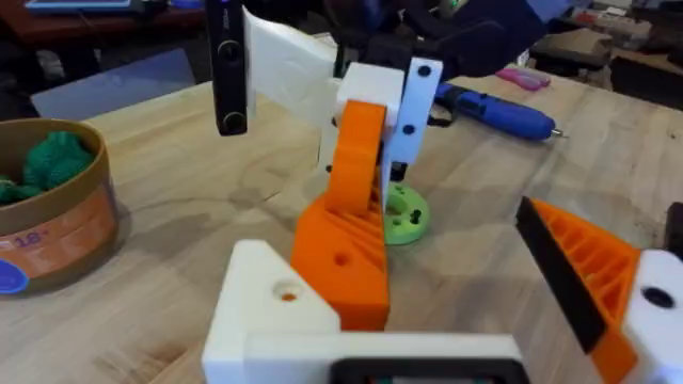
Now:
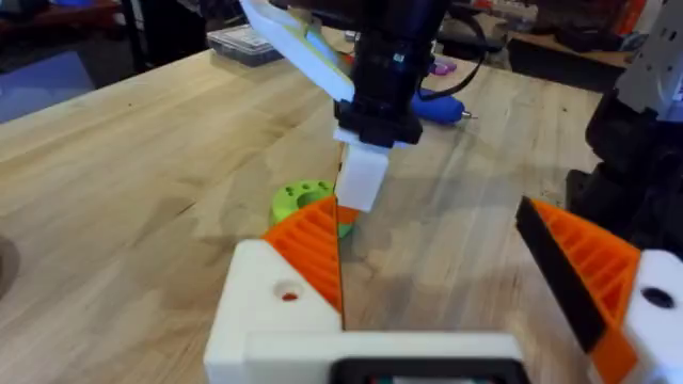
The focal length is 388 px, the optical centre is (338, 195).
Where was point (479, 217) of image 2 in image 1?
hidden
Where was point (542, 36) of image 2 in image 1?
[653, 55]
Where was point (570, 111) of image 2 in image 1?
[679, 138]
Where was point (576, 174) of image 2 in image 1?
[681, 207]
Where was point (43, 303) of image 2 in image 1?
[147, 263]
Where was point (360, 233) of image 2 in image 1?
[432, 239]
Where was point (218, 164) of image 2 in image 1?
[302, 159]
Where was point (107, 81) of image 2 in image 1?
[204, 77]
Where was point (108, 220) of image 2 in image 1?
[204, 198]
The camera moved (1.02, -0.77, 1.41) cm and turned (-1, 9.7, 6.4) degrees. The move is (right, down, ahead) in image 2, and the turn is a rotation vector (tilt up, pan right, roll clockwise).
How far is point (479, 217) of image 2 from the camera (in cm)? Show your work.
In image 1: hidden, so can't triangulate
Estimated depth ≈ 45.9 cm
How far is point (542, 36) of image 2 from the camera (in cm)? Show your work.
In image 1: (653, 55)
Lens distortion: small
Without the rotation = (653, 55) rotated by (1, -9.7, -6.4) degrees = (543, 35)
Disparity in x = 543 - 542 = 1 px, too small to triangulate
Estimated depth ≈ 179.3 cm
